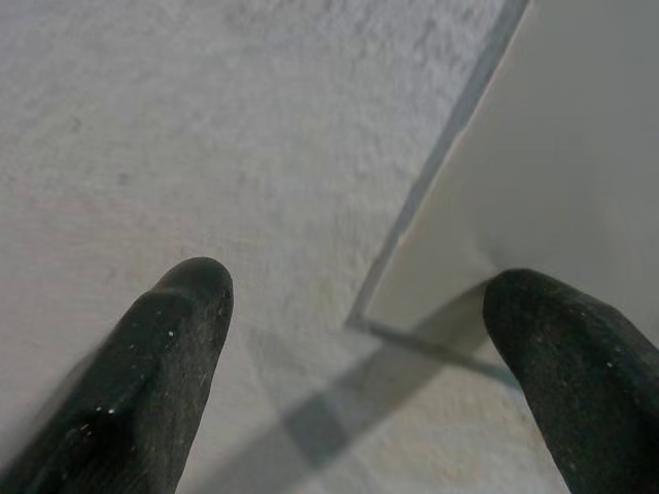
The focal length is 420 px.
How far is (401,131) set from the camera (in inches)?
3.97

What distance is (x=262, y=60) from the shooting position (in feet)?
0.323

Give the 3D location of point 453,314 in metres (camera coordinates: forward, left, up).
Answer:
(0.115, -0.032, -0.019)

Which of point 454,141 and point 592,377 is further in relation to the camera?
point 454,141

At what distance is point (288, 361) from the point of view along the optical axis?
13.7 cm

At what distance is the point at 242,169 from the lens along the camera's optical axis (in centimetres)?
11.1

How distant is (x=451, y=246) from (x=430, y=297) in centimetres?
1.6

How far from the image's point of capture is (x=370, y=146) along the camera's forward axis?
10.3 centimetres

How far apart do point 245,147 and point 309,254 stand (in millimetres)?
34

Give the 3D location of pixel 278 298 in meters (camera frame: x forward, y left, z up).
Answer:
(0.127, 0.017, -0.016)

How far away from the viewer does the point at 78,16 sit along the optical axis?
100 mm

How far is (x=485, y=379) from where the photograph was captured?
12.4 centimetres

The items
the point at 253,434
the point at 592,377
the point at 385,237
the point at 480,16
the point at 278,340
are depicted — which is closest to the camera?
the point at 592,377

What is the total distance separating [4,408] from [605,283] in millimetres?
221

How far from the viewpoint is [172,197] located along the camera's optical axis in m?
0.117

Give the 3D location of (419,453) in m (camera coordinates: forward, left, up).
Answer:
(0.144, -0.029, -0.072)

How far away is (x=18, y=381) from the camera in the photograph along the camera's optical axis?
0.533ft

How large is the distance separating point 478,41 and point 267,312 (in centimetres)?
9.2

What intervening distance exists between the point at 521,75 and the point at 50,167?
0.125 m

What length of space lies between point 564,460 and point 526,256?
0.158 feet

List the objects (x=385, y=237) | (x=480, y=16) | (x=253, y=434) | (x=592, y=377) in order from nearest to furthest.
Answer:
(x=592, y=377), (x=480, y=16), (x=385, y=237), (x=253, y=434)

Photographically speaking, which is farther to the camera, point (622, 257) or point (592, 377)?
point (622, 257)

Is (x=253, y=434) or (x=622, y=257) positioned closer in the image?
(x=622, y=257)
